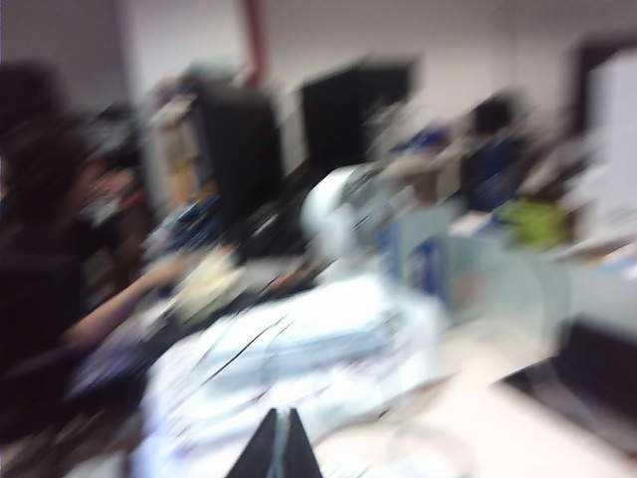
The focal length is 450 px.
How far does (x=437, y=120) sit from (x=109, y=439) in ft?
11.449

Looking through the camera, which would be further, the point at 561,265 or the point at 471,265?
the point at 471,265

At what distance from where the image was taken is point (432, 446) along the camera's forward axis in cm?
58.6

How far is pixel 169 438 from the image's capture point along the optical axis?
2.149 feet

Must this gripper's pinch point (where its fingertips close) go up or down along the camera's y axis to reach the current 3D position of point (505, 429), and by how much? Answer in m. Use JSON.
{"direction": "down", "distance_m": 0.216}

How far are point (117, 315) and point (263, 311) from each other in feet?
2.371

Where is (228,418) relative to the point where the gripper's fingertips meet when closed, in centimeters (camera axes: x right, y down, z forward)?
(-13.0, 22.6, 56.4)

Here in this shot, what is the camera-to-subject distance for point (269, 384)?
72.1cm

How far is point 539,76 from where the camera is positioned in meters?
4.039

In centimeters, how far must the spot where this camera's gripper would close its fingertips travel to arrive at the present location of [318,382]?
63.7

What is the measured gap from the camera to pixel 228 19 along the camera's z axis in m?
3.094

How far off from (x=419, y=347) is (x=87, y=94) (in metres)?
2.934

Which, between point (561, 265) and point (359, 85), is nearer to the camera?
point (561, 265)

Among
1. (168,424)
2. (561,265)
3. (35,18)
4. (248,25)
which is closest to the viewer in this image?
(168,424)

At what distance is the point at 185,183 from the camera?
285.8 centimetres

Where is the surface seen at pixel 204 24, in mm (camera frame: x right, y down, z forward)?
(-801, -1425, 3044)

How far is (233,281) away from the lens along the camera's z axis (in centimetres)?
105.4

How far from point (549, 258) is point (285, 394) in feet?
1.567

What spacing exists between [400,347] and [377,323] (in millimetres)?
57

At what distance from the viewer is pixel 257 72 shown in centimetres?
354.2

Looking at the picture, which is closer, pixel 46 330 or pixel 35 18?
pixel 46 330

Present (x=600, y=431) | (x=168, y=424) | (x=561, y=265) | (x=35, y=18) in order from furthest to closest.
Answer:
1. (x=35, y=18)
2. (x=561, y=265)
3. (x=168, y=424)
4. (x=600, y=431)

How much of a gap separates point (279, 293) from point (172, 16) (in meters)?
2.603

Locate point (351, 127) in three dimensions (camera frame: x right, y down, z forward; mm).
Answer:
(89, -356, 1471)

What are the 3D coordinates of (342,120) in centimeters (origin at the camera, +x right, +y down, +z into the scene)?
(6.2, -38.6, 150.1)

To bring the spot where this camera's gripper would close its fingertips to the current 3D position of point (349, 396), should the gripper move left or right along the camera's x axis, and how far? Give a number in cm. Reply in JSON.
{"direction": "right", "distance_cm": 4.6}

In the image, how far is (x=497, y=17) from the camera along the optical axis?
402.4cm
